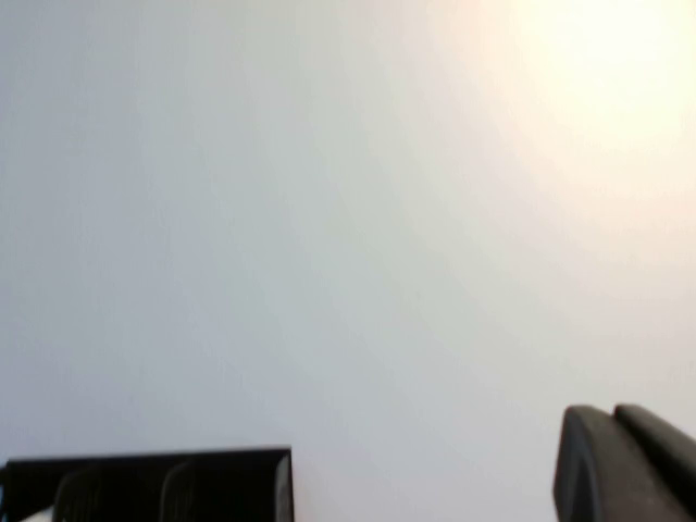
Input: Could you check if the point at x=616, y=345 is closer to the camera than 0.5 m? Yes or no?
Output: No.
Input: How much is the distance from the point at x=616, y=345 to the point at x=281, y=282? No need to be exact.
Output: 0.31 m
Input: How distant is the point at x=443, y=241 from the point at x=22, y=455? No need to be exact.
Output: Straight line: 0.43 m.
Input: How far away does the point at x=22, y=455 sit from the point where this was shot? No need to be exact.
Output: That's 0.59 m.
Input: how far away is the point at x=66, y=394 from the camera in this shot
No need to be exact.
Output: It's about 0.60 m away.
